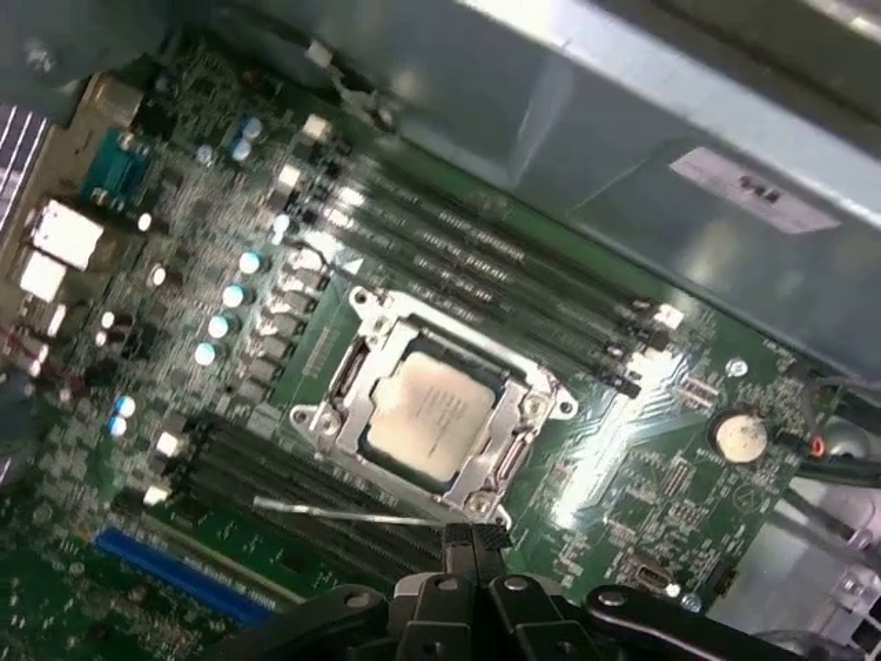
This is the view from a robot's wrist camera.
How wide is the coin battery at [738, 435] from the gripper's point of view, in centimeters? The coin battery at [738, 435]: about 2.3cm.
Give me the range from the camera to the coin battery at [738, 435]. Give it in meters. 0.216m, roughly.
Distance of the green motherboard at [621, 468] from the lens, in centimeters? Around 22.6cm.
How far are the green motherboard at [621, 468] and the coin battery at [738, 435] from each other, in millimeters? They're about 47mm apart.
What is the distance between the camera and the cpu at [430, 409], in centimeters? Around 21.8cm.
